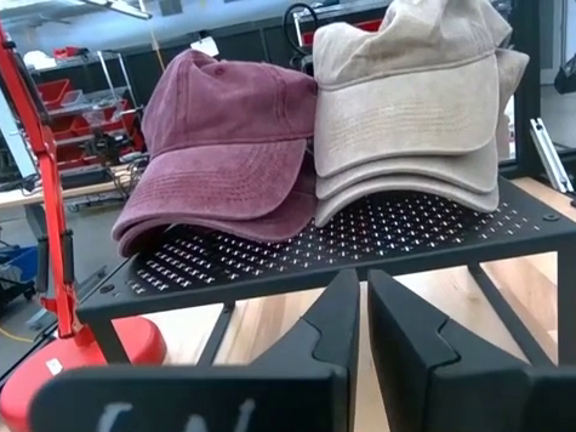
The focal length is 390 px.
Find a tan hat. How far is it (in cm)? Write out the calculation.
Location: (405, 77)
Edges: (319, 89), (498, 86)
Apparent size = √((498 - 319)² + (89 - 86)²) = 179 px
Actual size ≈ 13.9 cm
Distance from the camera = focal length · actual size / apparent size = 390 · 13.9 / 179 = 30.3 cm
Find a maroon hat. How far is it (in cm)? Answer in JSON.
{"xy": [231, 109], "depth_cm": 30.2}
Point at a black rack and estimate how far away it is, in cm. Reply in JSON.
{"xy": [403, 232], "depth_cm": 26.8}
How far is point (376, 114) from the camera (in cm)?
27.3
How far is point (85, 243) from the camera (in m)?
3.501
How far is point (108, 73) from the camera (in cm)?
476.9
